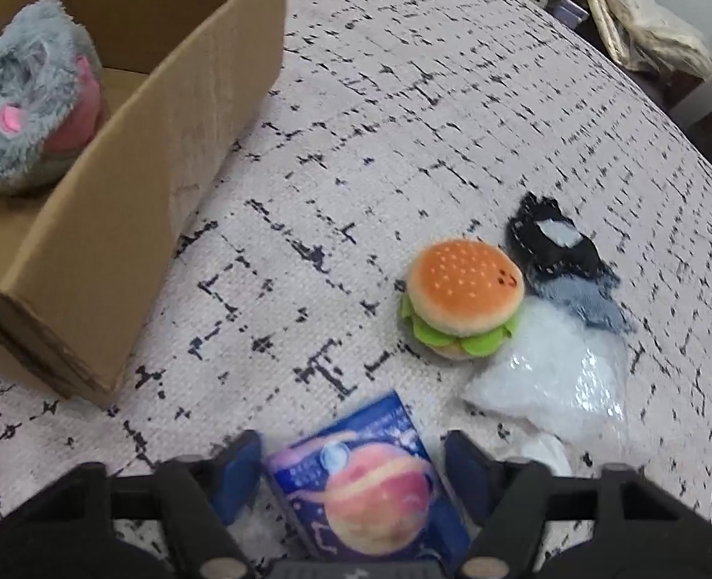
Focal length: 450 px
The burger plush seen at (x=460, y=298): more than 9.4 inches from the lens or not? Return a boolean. false
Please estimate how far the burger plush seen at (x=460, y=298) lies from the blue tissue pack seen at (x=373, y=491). approx. 3.2 inches
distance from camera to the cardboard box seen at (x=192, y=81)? approx. 5.1 inches
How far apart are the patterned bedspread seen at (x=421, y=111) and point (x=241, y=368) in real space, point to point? approx. 8.1 inches
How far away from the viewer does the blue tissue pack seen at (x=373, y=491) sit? approx. 5.1 inches
